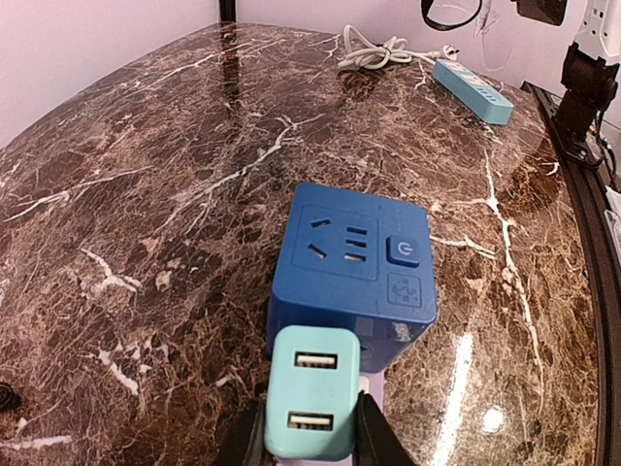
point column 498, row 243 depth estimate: 9.8 in
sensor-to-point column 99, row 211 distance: 9.9 in
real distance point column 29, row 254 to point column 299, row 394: 10.5 in
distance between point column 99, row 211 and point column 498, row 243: 13.5 in
